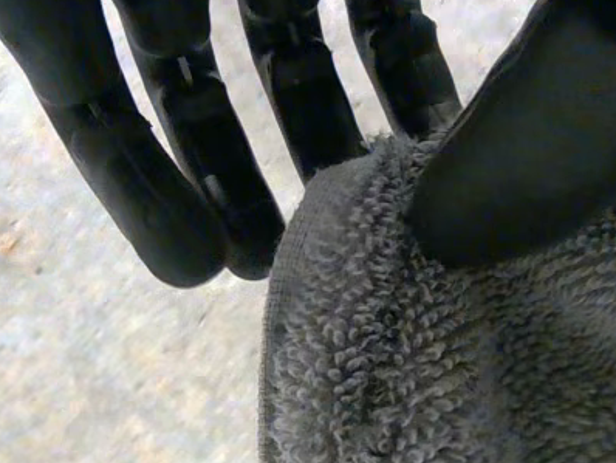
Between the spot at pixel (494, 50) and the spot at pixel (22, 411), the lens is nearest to the spot at pixel (22, 411).
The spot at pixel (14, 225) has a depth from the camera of 50.5 cm.
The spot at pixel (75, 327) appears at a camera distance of 49.5 cm.
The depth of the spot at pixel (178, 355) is 49.7 cm.
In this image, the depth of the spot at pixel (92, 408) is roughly 48.5 cm.
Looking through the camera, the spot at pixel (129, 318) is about 49.9 cm away.
